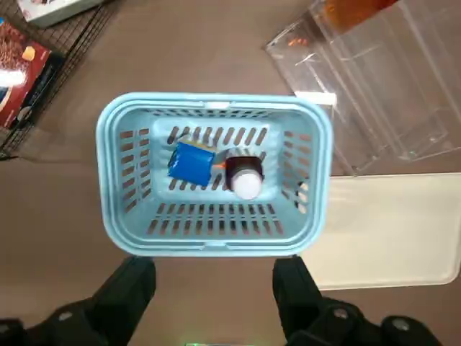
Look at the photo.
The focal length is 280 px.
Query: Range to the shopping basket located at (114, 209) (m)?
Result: About 0.398 m from the camera.
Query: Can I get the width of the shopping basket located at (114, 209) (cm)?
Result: Looks like 32.2 cm.
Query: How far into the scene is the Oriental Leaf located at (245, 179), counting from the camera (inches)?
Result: I'd estimate 14.5 in.
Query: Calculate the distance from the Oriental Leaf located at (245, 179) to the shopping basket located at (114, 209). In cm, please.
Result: About 19.4 cm, straight-line.
